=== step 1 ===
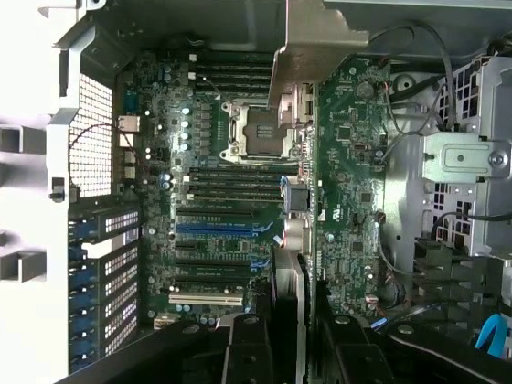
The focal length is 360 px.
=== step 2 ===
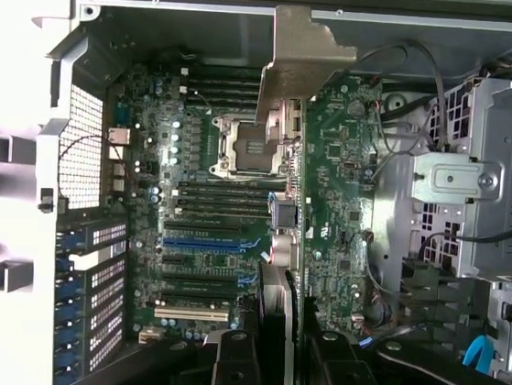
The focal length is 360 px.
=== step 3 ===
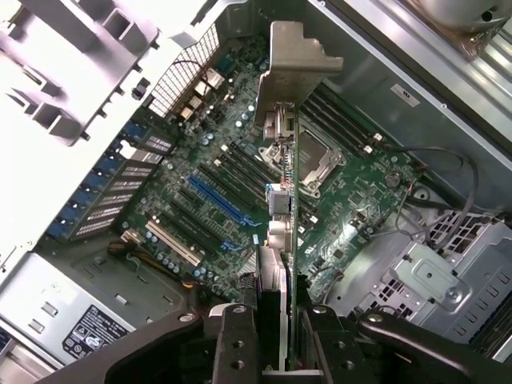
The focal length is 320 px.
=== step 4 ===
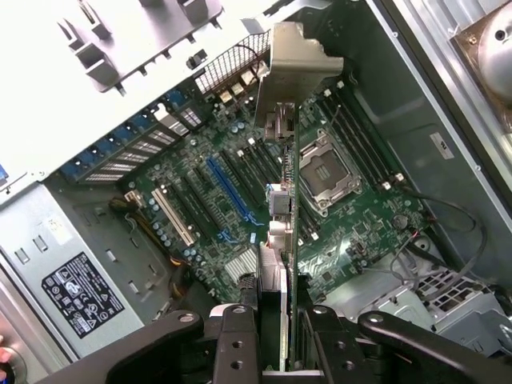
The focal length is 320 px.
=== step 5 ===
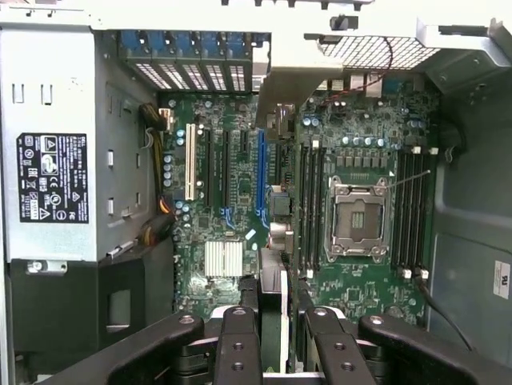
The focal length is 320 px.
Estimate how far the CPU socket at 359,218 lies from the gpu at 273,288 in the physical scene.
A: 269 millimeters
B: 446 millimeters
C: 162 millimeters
A: 269 millimeters
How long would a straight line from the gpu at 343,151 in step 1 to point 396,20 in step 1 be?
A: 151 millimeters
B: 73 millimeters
A: 151 millimeters
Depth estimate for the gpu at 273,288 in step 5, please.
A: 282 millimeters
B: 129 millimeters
B: 129 millimeters
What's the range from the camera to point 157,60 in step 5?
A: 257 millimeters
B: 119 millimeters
A: 257 millimeters
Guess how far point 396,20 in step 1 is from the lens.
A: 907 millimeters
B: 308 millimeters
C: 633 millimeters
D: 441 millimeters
B: 308 millimeters
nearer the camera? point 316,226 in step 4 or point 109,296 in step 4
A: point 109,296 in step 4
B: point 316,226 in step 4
A: point 109,296 in step 4
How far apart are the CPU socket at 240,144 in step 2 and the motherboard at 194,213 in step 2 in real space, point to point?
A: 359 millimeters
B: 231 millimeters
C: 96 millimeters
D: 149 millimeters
C: 96 millimeters
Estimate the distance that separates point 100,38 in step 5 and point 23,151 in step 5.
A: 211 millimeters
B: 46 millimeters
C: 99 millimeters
C: 99 millimeters
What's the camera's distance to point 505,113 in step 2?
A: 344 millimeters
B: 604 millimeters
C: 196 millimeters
A: 344 millimeters
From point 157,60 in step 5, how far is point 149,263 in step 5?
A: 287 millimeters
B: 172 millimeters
B: 172 millimeters
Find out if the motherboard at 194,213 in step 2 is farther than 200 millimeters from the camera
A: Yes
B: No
A: Yes
